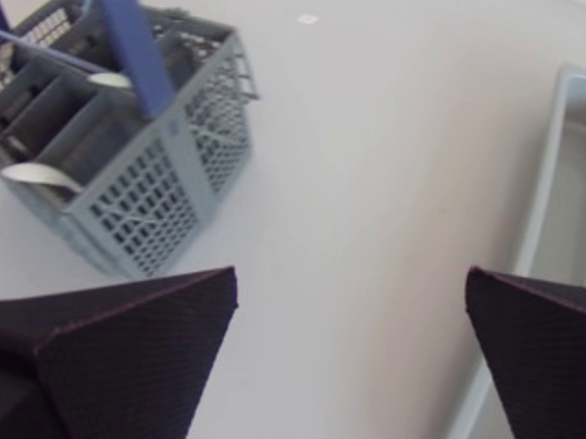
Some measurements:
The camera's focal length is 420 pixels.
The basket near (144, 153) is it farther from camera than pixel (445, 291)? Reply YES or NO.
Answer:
NO.
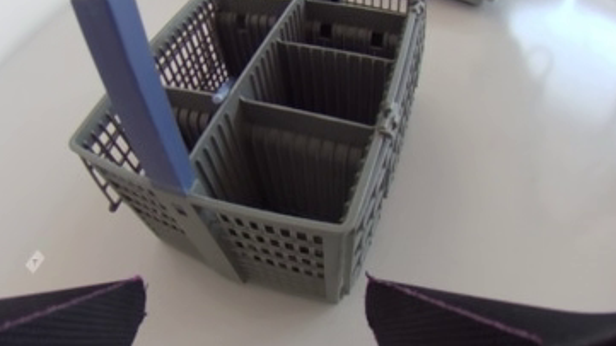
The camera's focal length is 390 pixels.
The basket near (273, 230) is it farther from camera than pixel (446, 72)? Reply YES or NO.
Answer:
NO.
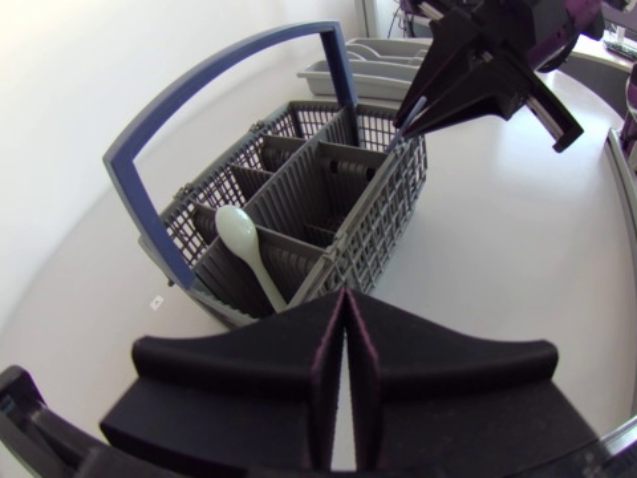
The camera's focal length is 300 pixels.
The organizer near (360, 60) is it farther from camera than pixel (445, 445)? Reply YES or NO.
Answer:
YES.
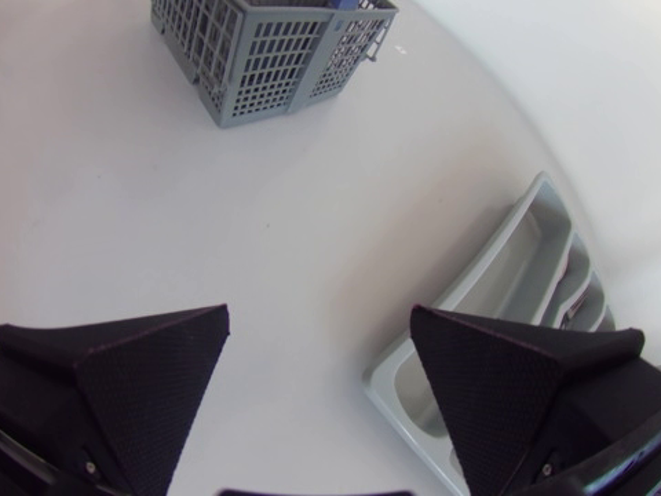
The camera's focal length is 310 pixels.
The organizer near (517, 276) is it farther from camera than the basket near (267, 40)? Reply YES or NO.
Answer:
YES.
